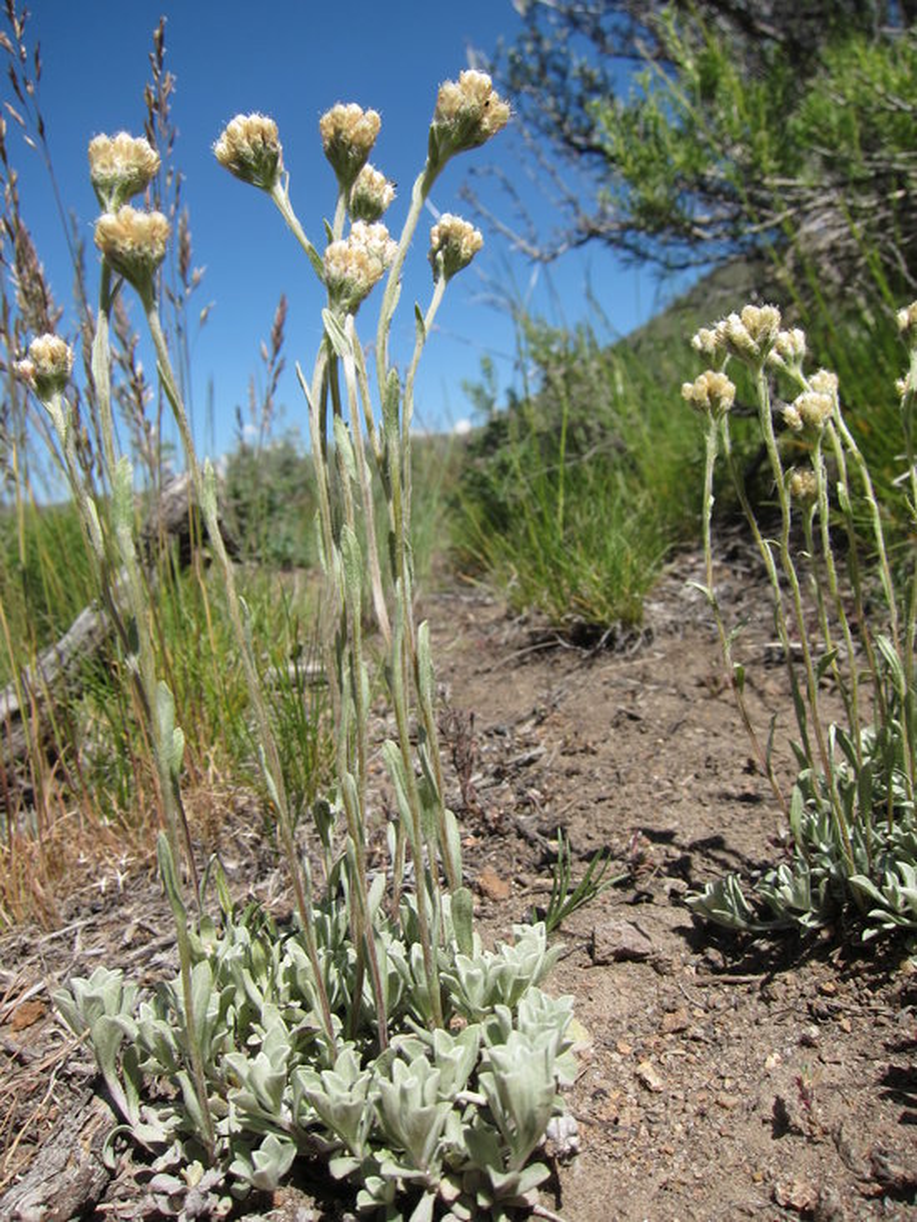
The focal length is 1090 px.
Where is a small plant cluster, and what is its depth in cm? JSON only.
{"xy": [362, 939], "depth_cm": 23.7}
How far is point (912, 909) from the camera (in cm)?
26.3
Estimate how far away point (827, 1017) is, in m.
0.263
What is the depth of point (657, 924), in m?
0.311
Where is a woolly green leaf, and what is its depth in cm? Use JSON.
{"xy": [170, 879], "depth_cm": 21.0}
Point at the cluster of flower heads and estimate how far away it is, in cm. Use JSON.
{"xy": [264, 170], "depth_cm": 22.0}
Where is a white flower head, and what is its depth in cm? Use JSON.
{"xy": [357, 264], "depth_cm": 21.0}
